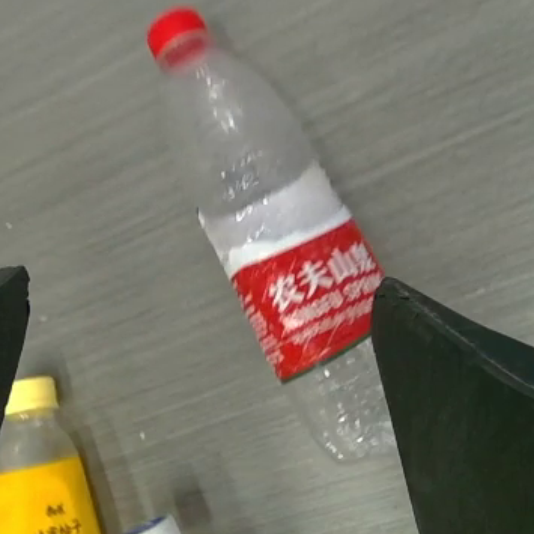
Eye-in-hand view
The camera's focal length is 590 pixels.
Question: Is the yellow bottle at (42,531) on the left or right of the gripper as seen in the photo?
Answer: Left

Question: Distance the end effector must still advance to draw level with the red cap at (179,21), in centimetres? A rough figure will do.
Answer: 19 centimetres

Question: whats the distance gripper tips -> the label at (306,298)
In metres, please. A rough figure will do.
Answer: 0.10 metres

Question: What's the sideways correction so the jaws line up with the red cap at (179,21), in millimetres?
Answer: Left by 12 millimetres

